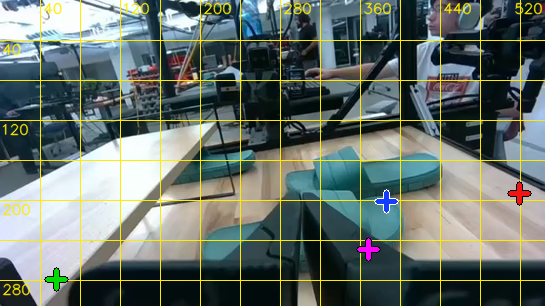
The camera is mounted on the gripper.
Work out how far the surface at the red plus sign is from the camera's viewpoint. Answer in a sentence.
The surface at the red plus sign sits about 0.45 m away.

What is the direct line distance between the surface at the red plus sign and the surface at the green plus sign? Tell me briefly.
About 0.61 m apart.

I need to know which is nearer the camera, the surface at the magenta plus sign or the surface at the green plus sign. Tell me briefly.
The surface at the magenta plus sign, I think.

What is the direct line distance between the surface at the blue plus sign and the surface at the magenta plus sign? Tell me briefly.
Around 0.35 m.

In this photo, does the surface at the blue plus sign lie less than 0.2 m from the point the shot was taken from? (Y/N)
N

